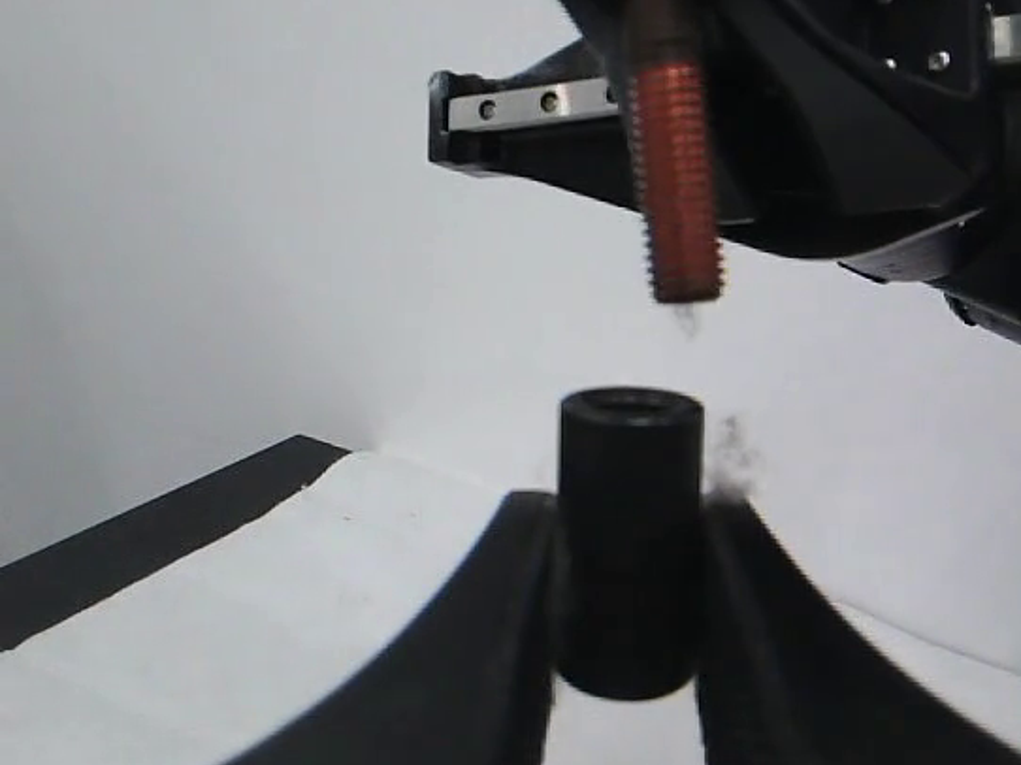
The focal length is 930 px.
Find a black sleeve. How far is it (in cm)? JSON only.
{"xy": [632, 541], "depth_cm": 10.3}
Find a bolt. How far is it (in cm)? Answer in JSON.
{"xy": [669, 174], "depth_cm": 11.2}
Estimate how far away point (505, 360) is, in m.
0.761
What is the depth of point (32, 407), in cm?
94.4
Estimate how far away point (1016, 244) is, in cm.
24.1
